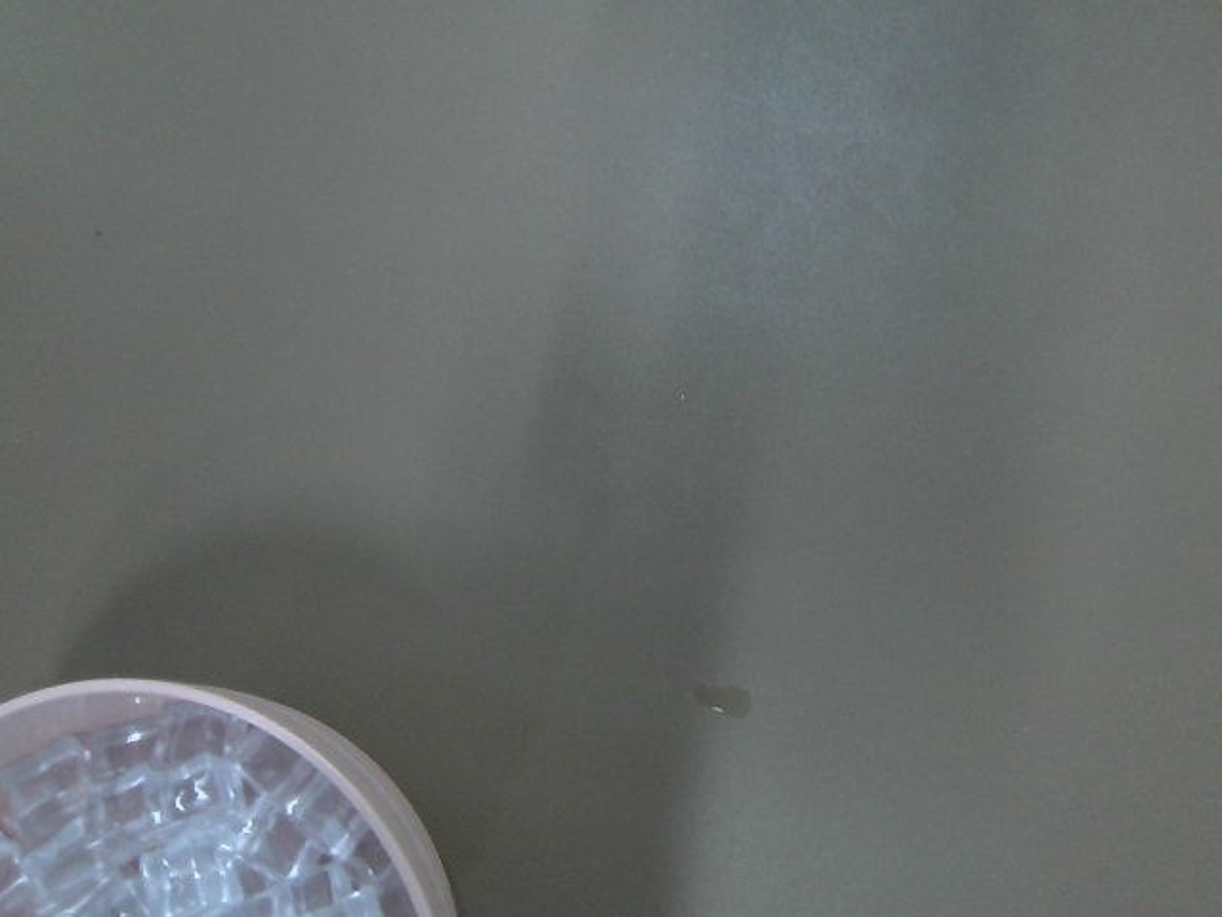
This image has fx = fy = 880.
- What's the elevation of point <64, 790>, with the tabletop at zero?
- About 2.2 inches.
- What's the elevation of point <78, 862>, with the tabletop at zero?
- About 2.3 inches.
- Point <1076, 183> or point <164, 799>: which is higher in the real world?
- Point <164, 799>.
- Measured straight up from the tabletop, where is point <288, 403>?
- About 0.0 inches.
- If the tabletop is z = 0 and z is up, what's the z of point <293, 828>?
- About 2.1 inches.
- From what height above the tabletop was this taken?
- About 13.6 inches.
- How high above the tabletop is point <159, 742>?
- About 2.0 inches.
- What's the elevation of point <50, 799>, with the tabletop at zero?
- About 2.3 inches.
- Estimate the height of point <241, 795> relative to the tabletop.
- About 2.1 inches.
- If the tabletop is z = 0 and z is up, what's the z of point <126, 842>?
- About 2.3 inches.
